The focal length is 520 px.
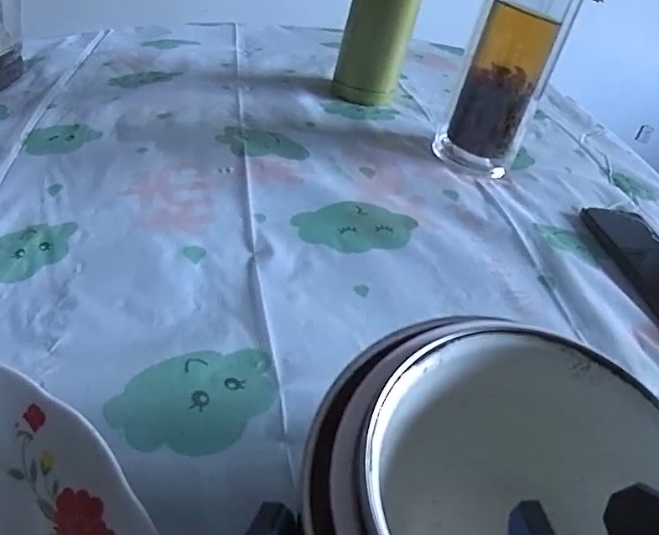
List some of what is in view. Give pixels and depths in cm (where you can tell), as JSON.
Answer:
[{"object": "stacked bowls", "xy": [525, 482], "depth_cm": 14.6}, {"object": "glass tea bottle", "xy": [518, 46]}, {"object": "green flask", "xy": [386, 7], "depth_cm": 39.5}]

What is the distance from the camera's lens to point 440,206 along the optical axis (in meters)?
0.326

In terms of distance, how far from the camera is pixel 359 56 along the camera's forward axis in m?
0.427

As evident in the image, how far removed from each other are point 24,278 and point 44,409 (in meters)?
0.125

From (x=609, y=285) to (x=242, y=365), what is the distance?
239 mm

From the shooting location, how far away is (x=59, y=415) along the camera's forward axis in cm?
12.9

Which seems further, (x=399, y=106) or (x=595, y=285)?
(x=399, y=106)

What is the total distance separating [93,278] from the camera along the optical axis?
0.231m

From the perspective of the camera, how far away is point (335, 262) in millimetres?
265

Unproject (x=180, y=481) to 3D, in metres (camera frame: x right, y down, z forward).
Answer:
(-0.053, 0.070, 0.160)

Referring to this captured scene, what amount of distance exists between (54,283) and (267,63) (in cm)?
35.0

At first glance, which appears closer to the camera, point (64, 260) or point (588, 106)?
point (64, 260)

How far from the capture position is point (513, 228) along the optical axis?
1.058 feet

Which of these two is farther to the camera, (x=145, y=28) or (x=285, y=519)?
(x=145, y=28)

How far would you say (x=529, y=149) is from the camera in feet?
1.457

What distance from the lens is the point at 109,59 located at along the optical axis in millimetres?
473

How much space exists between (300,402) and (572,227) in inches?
10.10

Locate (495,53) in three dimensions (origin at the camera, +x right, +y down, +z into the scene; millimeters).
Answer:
(110, -158, 330)
